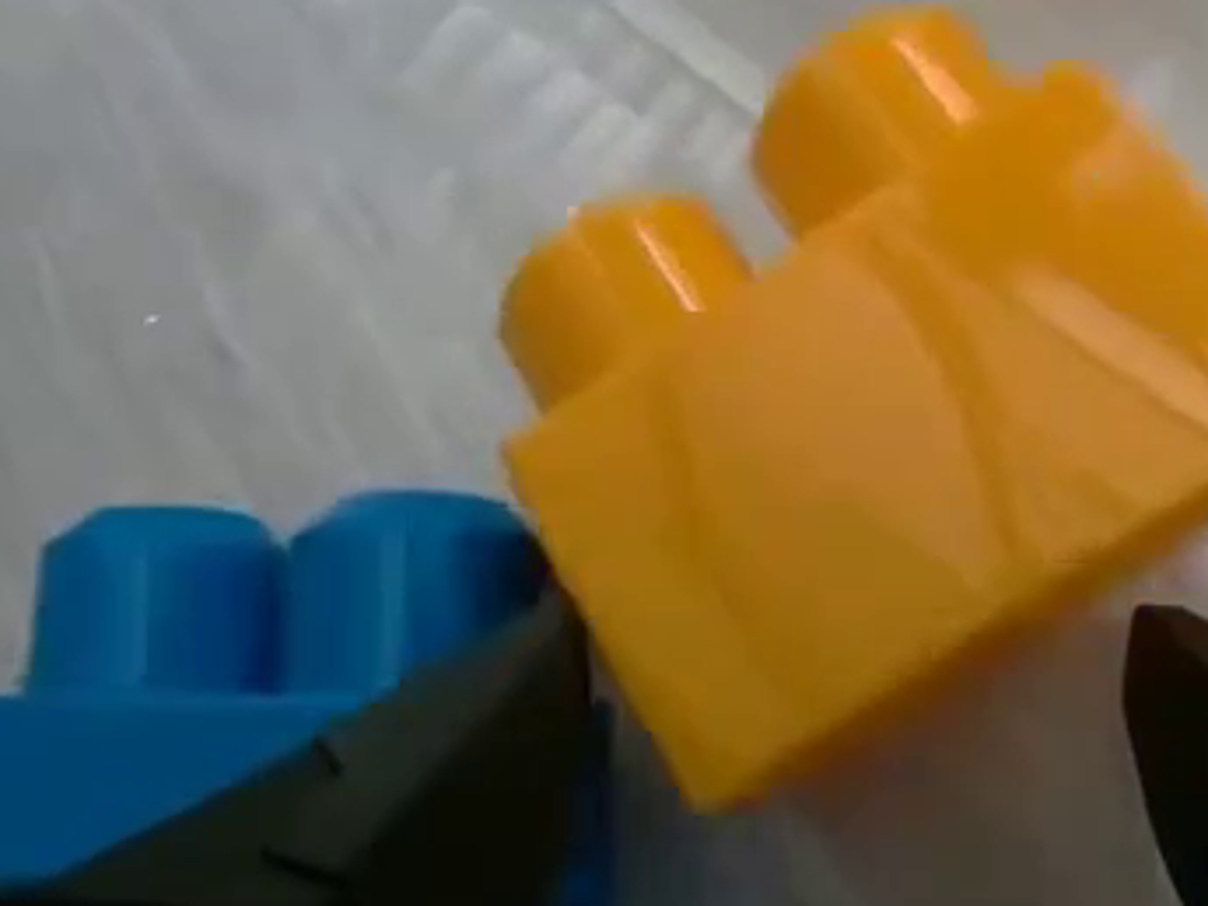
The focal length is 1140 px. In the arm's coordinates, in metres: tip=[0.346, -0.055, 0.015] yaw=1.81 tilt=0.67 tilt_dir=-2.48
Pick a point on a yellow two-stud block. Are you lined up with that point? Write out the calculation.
Yellow two-stud block: pixel (922, 400)
Going straight down, the gripper lands at: (870, 649)
Error right in the picture ≈ 0.009 m
Error up in the picture ≈ 0.019 m
Picture right, in the arm's axes = (cos(yaw), sin(yaw)) = (cos(1.81), sin(1.81)) = (-0.237, 0.972)
Picture up, in the arm's axes = (-sin(yaw), cos(yaw)) = (-0.972, -0.237)
Move = error right × picture right + error up × picture up = 0.009 × (-0.237, 0.972) + 0.019 × (-0.972, -0.237) = (-0.021, 0.004) m
Goal = tip + move = (0.346, -0.055) + (-0.021, 0.004) = (0.325, -0.051) m
Distance to move = √((-0.021)² + 0.004²) = 0.021 m
Lined up (within 0.02 m)? 0.021 ≥ 0.02, so no
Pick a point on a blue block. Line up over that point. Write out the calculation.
Blue block: pixel (243, 676)
Going straight down, the gripper lands at: (870, 649)
Error right in the picture ≈ -0.060 m
Error up in the picture ≈ -0.003 m
Picture right, in the arm's axes = (cos(yaw), sin(yaw)) = (cos(1.81), sin(1.81)) = (-0.237, 0.972)
Picture up, in the arm's axes = (-sin(yaw), cos(yaw)) = (-0.972, -0.237)
Move = error right × picture right + error up × picture up = -0.060 × (-0.237, 0.972) + (-0.003) × (-0.972, -0.237) = (0.017, -0.058) m
Goal = tip + move = (0.346, -0.055) + (0.017, -0.058) = (0.363, -0.113) m
Distance to move = √(0.017² + (-0.058)²) = 0.060 m
Lined up before the move (within 0.02 m)? 0.060 ≥ 0.02, so no
